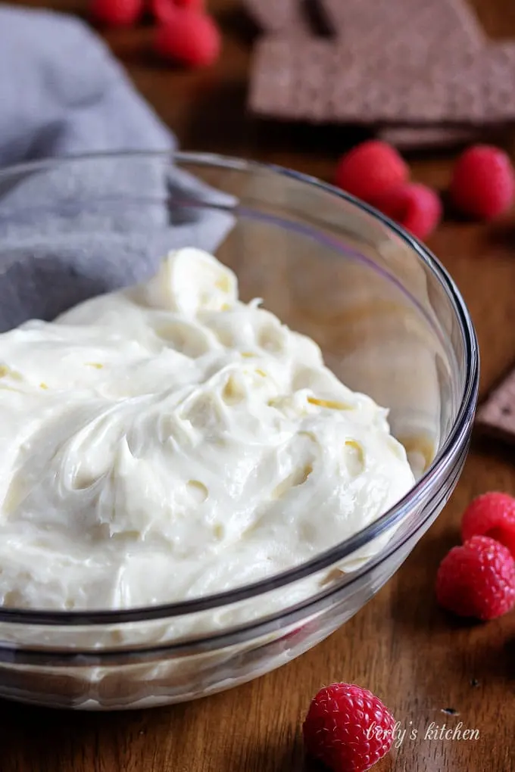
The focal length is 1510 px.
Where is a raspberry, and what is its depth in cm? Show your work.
Location: (370, 169)
Edge pixels: (334, 178), (404, 162)
Apparent span = √((404 - 334)² + (178 - 162)²) = 72 px
Real span ≈ 2.1 cm
Depth = focal length × real span / apparent span = 1510 × 2.1 / 72 = 44.0 cm
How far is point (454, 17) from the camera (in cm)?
49.2
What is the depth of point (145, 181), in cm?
40.8
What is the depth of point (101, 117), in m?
0.445
